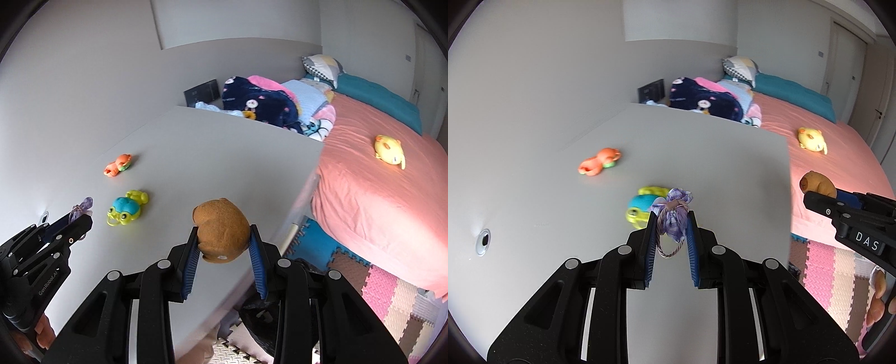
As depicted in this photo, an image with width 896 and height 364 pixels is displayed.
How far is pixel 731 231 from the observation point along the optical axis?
207 mm

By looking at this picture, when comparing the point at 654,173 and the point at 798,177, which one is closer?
the point at 654,173

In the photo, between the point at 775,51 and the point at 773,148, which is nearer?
the point at 773,148

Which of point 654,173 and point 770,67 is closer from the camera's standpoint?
point 654,173

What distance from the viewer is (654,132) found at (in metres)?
0.377

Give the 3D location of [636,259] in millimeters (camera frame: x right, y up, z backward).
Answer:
(-17, -37, -74)

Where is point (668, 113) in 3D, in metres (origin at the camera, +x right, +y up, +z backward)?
(-0.013, 0.180, -0.451)

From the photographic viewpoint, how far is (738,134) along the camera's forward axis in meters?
0.373

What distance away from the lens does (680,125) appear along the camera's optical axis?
400mm

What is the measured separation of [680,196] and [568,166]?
0.287 metres

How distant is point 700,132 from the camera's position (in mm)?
373

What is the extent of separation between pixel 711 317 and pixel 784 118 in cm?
141.9

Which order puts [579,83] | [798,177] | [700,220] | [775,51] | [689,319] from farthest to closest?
[775,51] > [798,177] > [579,83] > [700,220] > [689,319]

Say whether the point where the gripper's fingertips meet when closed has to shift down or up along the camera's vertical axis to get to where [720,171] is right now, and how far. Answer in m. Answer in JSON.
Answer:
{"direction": "up", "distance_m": 0.048}

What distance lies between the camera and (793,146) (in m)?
0.832

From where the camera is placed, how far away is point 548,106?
0.935ft

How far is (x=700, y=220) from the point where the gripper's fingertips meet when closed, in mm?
99

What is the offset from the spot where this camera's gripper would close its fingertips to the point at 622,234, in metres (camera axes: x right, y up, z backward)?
(-0.063, -0.035, -0.076)

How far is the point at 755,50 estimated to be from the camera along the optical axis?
1.923 m

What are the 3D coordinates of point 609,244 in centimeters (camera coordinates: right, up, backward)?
(-8.0, -8.1, -19.6)

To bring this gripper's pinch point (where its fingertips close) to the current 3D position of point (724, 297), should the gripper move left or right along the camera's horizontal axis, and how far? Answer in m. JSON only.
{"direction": "right", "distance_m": 0.019}

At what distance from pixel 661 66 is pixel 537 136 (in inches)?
21.47

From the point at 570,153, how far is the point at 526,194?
0.455 ft

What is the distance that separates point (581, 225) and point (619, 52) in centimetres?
47.4

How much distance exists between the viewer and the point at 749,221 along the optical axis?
0.216 metres

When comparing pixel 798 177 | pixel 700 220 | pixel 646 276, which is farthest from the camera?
pixel 798 177

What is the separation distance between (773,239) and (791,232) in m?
0.035
